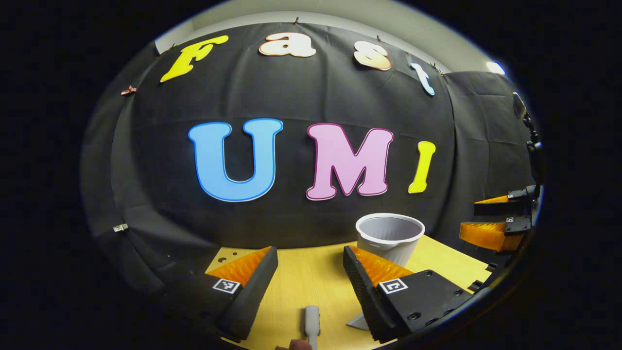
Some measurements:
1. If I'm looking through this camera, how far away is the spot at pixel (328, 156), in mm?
Looks like 529 mm.
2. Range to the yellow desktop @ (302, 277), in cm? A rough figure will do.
47 cm.
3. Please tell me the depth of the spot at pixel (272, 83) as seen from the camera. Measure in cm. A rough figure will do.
Approximately 44 cm.
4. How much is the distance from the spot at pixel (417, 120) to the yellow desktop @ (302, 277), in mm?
Around 910 mm, point to point.
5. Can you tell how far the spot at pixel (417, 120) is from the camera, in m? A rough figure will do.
Somewhere near 0.56 m.
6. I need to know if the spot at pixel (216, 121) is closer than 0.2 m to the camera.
No.
